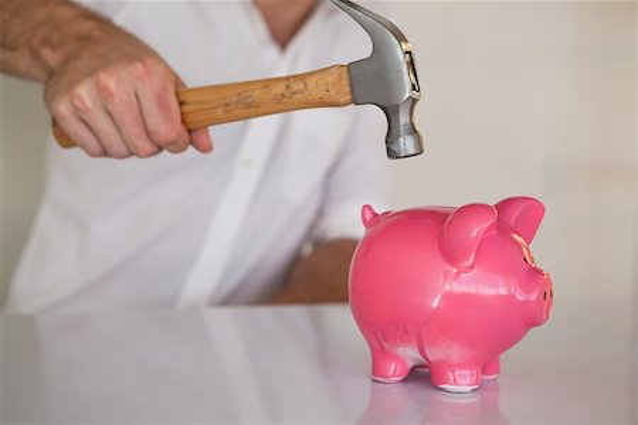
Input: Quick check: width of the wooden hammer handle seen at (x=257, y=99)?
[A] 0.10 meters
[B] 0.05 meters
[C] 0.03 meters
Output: C
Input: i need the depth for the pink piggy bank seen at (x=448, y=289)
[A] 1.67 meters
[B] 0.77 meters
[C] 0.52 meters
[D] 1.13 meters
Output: D
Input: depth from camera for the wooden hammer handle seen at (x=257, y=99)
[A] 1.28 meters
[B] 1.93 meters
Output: A
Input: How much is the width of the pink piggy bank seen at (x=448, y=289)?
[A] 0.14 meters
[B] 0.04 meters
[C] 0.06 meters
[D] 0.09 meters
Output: A
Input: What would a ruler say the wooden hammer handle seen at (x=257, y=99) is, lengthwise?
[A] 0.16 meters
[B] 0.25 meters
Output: B
